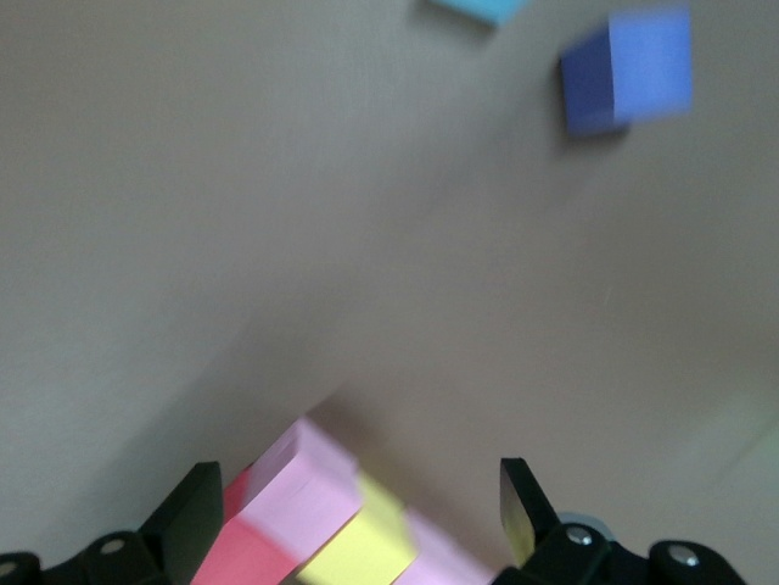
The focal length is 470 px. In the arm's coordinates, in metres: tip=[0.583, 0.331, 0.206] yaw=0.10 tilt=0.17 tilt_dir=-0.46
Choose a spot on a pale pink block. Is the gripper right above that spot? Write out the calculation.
Pale pink block: at (301, 499)
Spot straight below the gripper: (337, 318)
Offset right in the image ≈ -0.031 m
Offset up in the image ≈ -0.110 m
Image right, in the arm's axes = (cos(yaw), sin(yaw)) = (cos(0.10), sin(0.10)) = (0.995, 0.100)
Image up, in the arm's axes = (-sin(yaw), cos(yaw)) = (-0.100, 0.995)
Move = offset right · image right + offset up · image up = -0.031 · (0.995, 0.100) + (-0.110) · (-0.100, 0.995) = (-0.020, -0.113) m
Goal = tip + move = (0.583, 0.331) + (-0.020, -0.113) = (0.563, 0.218) m
Distance to move = √((-0.020)² + (-0.113)²) = 0.115 m
Lined up (within 0.02 m)? 0.115 ≥ 0.02, so no
